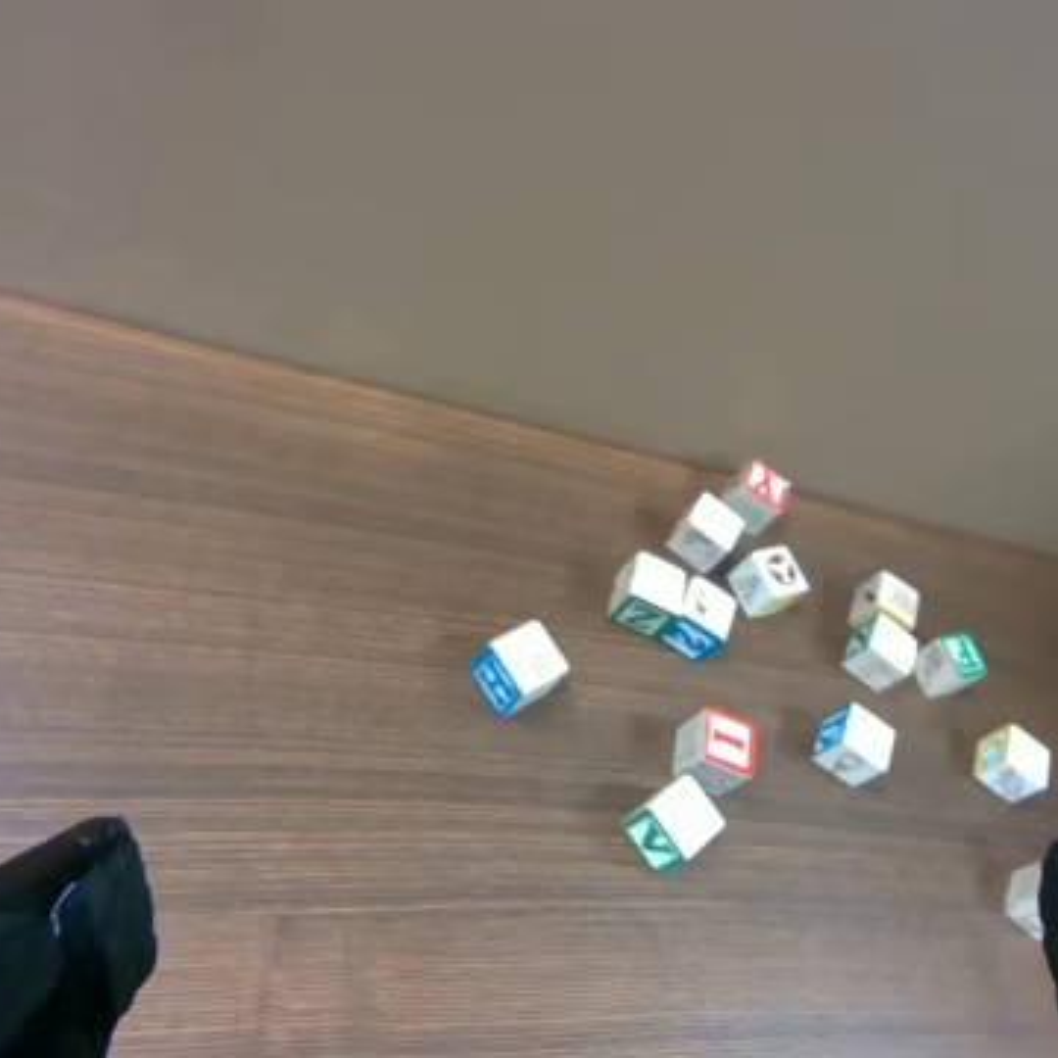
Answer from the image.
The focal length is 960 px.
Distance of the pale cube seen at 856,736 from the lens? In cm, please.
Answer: 52.1 centimeters.
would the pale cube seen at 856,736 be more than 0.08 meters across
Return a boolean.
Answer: False
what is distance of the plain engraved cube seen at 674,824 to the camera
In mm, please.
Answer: 437 millimeters.
